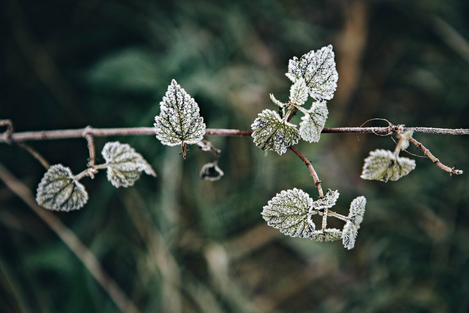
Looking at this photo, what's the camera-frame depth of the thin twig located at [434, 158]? approx. 17.4 cm
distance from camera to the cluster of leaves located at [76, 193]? approx. 20.1 cm
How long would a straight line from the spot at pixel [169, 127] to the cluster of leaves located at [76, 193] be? approx. 6.0 cm
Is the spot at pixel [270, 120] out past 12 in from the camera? nope
